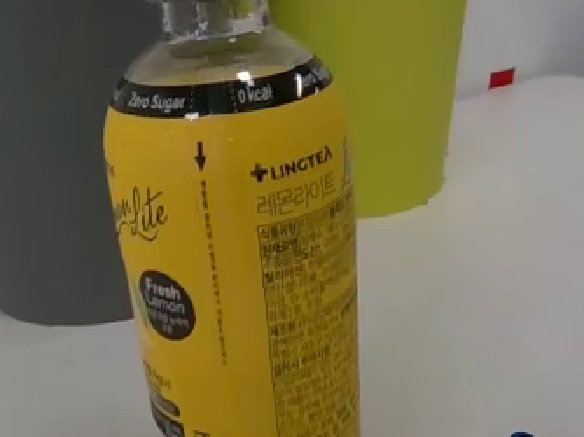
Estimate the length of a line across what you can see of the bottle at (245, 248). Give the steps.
Real span ~ 5.8 cm
Endpoints: (127, 265), (354, 234)
Span in pixels = sqrt((354 - 127)**2 + (265 - 234)**2) = 229 px
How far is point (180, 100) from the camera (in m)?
0.148
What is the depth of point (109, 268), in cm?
37.4
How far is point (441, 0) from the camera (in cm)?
42.9
